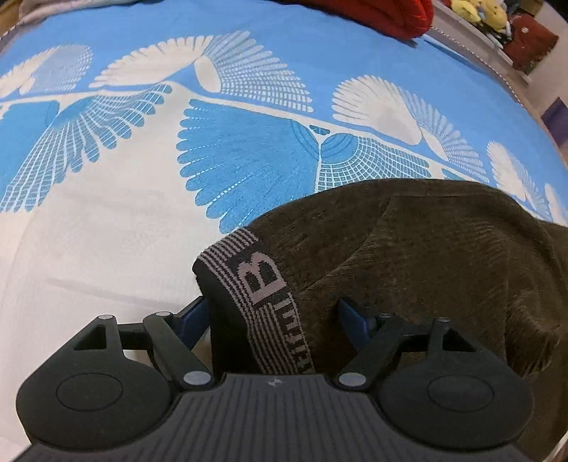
**Estimate the camera's range to the blue-and-white bedsheet at <178, 142>. I need it in millimetres. Just the number.**
217

**Which one is farther, camera-wise: the spot at <133, 136> or the spot at <166, 57>?**
spot at <166, 57>

**Estimate the extra distance from the camera to the spot at <349, 168> compared with the spot at <68, 197>. I need it in millimetres. Just the number.**
82

**Give the depth of the spot at <306, 50> relative to the camera. I need it in millimetres. Just the number.**
342

**Can you estimate how far the blue-and-white bedsheet at <178, 142> is from the spot at <133, 136>? I need it in millimetres. Just the number.**
47

**what is distance of the spot at <438, 109> to the camera
I need it in millimetres. Just the number.**
377

**Can you tell how far the spot at <295, 193> is from the camera? I need it in millimetres. Just the number.**
225

